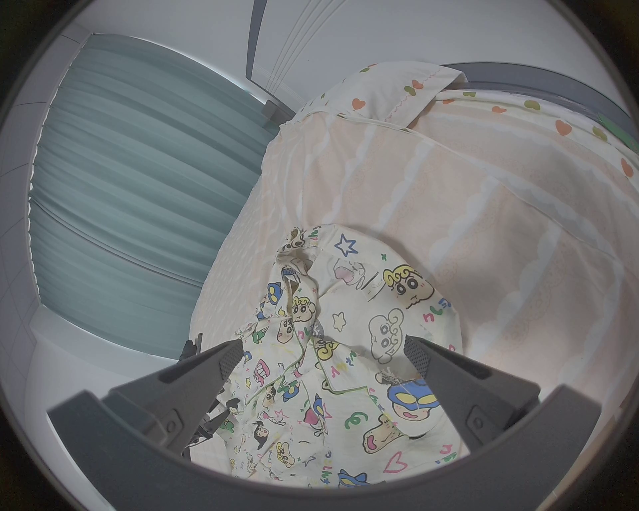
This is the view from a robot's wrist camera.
farther from viewpoint the point at (466, 252) vs the point at (331, 341): The point at (331, 341).
depth of the point at (205, 248): 1.423 m.
Distance (the point at (243, 150), the point at (221, 165)): 0.215 m.
